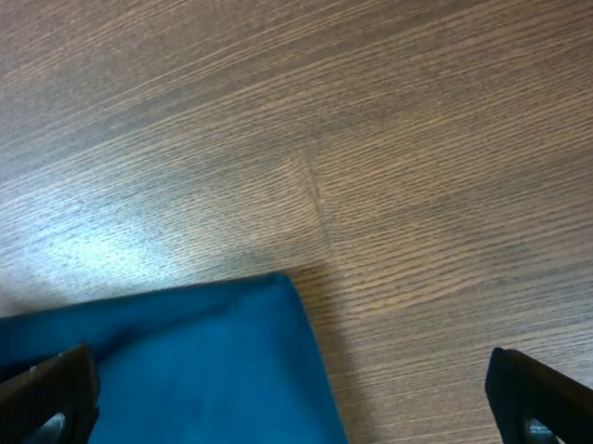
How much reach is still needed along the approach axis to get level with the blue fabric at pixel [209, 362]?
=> 0.111 meters
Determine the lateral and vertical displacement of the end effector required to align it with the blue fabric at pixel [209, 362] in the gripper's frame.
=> 0.055 meters left / 0.107 meters down
